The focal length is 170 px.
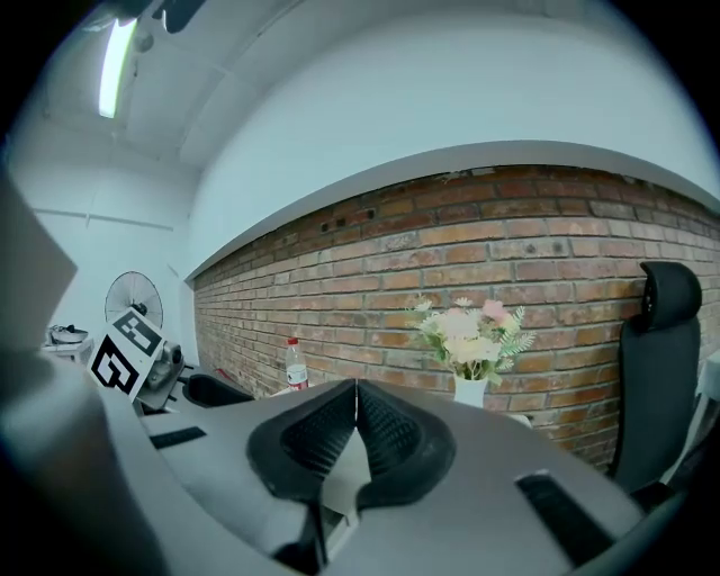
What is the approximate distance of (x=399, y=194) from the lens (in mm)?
479

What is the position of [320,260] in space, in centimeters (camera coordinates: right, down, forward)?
(-15.1, -11.0, 61.6)

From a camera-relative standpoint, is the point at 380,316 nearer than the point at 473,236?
No

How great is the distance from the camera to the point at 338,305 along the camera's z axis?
57.0 cm

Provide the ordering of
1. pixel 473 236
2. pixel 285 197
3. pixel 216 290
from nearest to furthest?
pixel 473 236, pixel 285 197, pixel 216 290

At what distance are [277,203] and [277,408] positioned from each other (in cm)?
66.5

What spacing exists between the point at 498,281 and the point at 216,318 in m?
1.75

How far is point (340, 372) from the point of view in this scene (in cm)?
55.7

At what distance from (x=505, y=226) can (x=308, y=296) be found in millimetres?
668

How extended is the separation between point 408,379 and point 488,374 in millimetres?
280

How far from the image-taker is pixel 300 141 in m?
0.51

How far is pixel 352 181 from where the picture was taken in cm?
42.6

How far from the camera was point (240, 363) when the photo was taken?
92.5cm

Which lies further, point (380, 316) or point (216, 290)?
point (216, 290)

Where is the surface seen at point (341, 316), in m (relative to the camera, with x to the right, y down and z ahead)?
(-0.065, 0.090, 0.563)

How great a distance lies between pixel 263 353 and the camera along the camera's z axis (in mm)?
780

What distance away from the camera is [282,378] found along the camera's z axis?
704 millimetres
